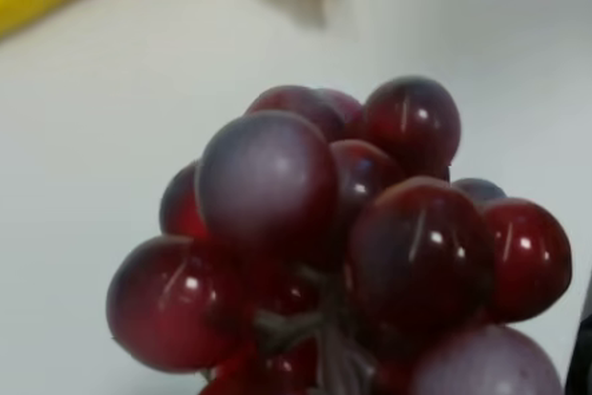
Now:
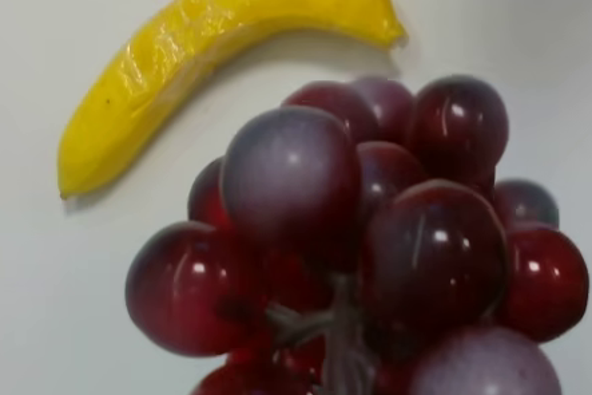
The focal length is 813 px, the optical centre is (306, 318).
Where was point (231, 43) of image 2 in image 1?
out of view
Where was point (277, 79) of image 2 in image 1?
out of view
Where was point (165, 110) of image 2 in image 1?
out of view
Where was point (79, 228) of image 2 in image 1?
out of view
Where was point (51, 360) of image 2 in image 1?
out of view
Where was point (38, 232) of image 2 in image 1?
out of view
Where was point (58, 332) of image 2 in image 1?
out of view
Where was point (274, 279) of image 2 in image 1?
moved
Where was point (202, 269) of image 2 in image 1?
moved
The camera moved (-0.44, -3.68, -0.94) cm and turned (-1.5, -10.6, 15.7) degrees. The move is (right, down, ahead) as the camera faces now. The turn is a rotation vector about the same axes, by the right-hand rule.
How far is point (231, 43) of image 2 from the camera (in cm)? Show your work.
Match in image 1: out of view, so can't triangulate
Depth by eye ≈ 38.1 cm
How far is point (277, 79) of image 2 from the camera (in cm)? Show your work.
Match in image 1: out of view, so can't triangulate
Depth by eye ≈ 39.6 cm
